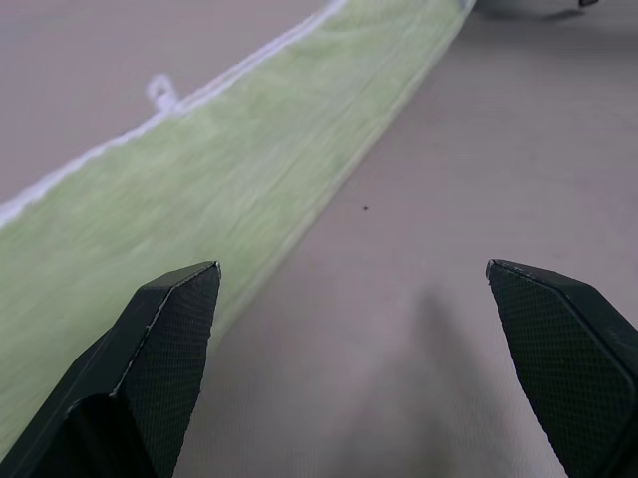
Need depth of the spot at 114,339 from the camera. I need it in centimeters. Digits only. 6.4
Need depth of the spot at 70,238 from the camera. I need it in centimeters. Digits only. 15.2
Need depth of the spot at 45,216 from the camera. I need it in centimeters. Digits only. 16.1
